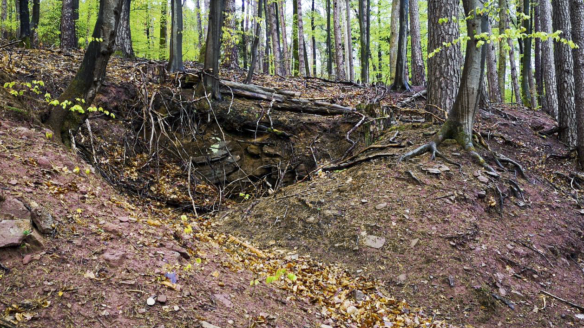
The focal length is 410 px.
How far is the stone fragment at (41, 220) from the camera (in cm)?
388.1
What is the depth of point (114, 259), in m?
3.803
